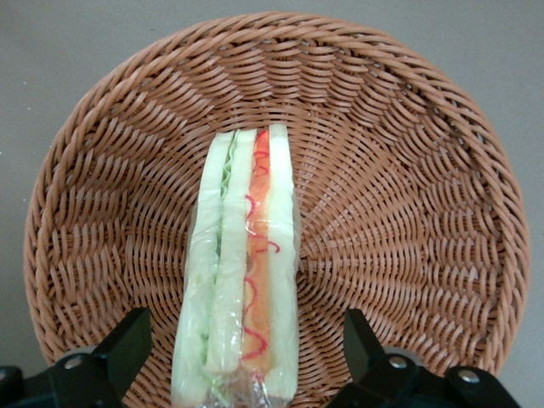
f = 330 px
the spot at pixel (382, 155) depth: 22.6 centimeters
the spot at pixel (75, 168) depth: 19.0 centimeters
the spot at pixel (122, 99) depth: 18.4 centimeters
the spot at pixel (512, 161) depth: 24.3 centimeters
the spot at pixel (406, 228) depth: 22.8 centimeters
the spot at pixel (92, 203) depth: 21.0 centimeters
